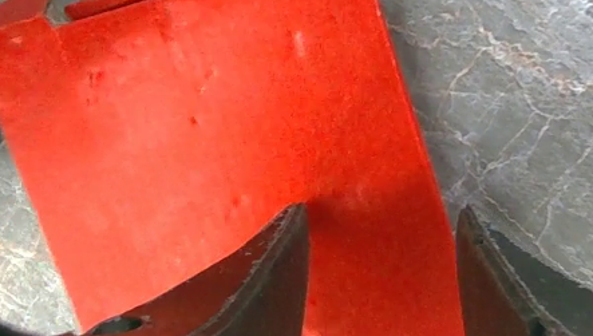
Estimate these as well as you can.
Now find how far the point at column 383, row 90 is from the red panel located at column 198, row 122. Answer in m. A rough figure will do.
I get 0.05 m.

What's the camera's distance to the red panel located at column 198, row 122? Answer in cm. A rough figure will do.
Around 15 cm.

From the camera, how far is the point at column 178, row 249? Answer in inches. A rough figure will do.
Close to 6 in.

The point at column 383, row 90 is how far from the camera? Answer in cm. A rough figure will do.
It's 15 cm away.

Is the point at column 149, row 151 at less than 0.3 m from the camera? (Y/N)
Y.

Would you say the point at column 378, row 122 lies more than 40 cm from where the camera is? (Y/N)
N.

